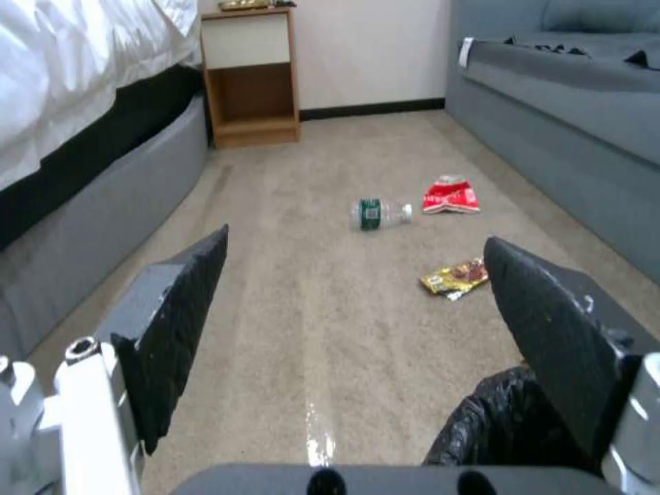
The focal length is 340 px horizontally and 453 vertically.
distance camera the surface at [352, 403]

555mm

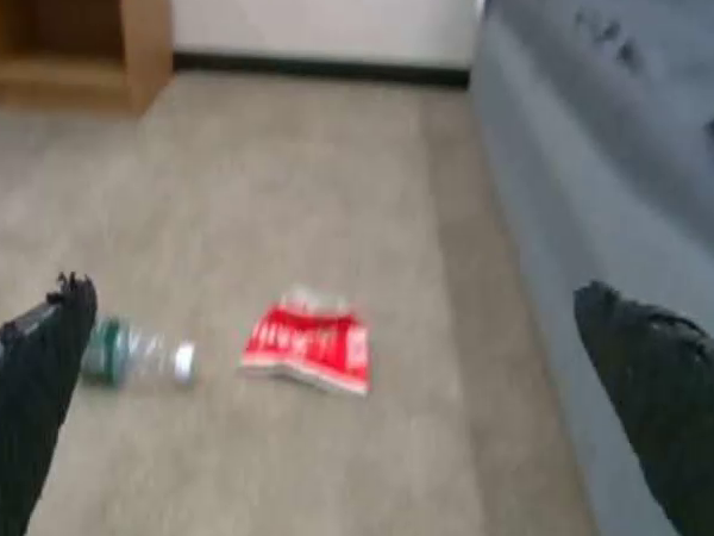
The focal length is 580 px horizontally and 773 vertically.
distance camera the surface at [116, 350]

680mm

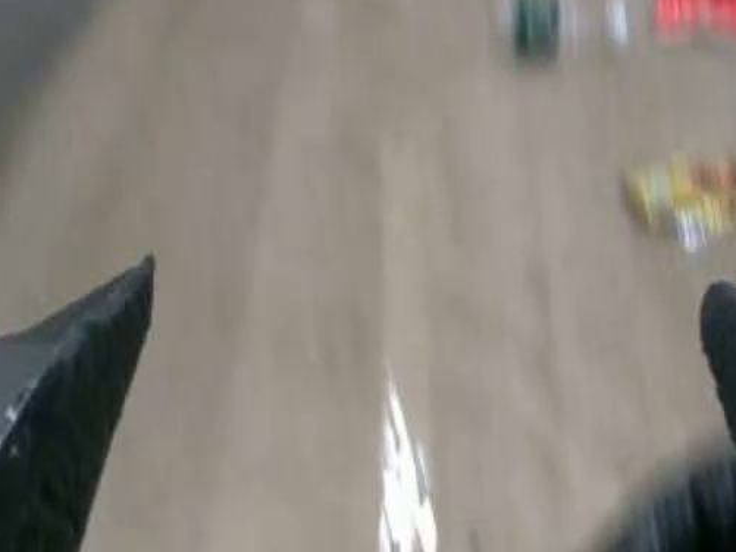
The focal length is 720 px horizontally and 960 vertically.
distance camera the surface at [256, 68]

981mm

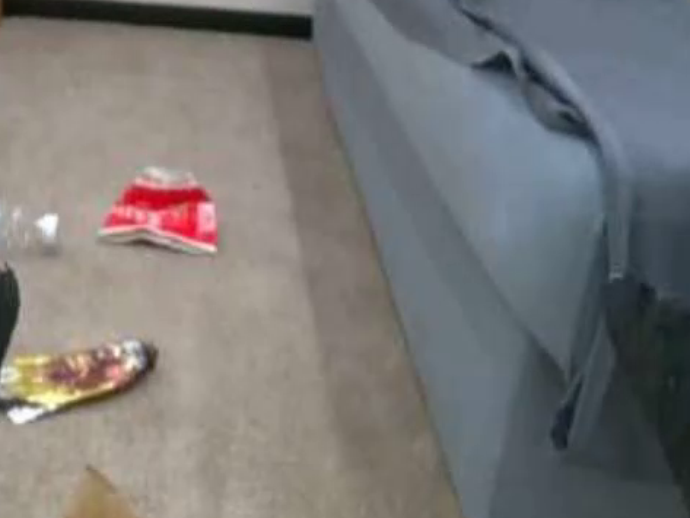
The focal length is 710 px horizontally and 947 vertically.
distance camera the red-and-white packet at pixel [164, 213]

1017mm

